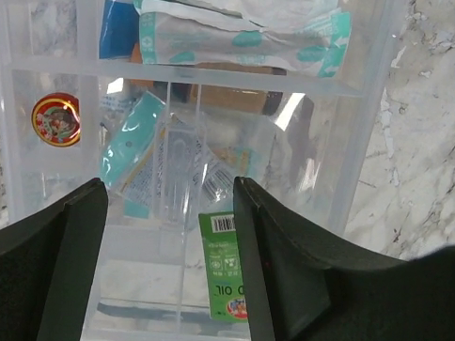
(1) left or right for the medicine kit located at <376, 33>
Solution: It's right for the medicine kit located at <376, 33>.
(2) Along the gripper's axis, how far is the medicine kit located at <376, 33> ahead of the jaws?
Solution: I'd say 4.2 cm.
